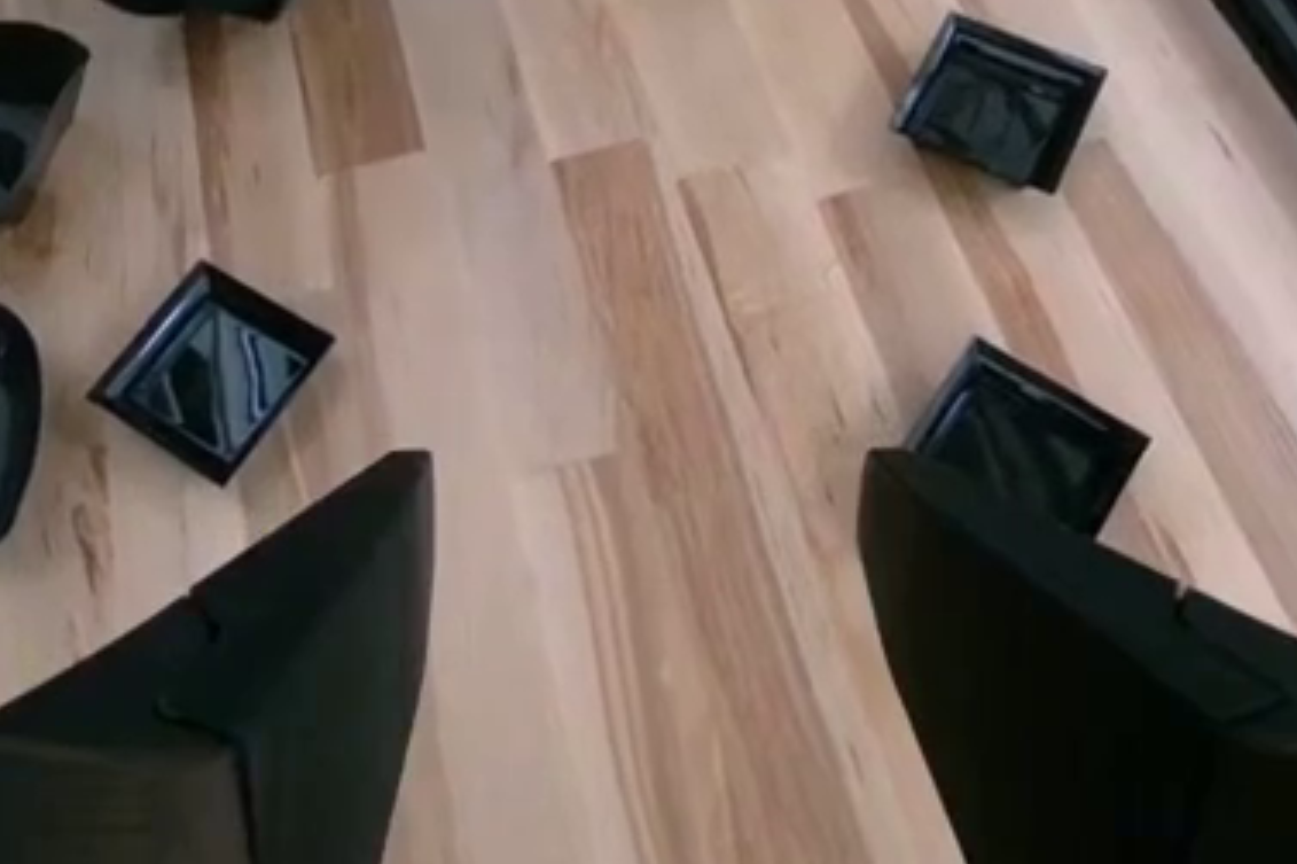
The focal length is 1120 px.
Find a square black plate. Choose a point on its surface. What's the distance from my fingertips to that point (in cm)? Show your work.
Where the fingertips would meet: pixel (666, 489), depth ≈ 10.9 cm
Square black plate: pixel (204, 380), depth ≈ 38.2 cm
Ahead = object depth - fingertip depth = 38.2 - 10.9 = 27.3 cm
Right of the fingertips ≈ -13.2 cm
Down from the fingertips ≈ 0.9 cm
Total distance = √(ahead² + right² + down²) = √(27.3² + (-13.2)² + 0.9²) = 30.3 cm
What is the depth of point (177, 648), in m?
0.07
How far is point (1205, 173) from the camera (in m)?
0.41
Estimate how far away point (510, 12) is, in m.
0.46
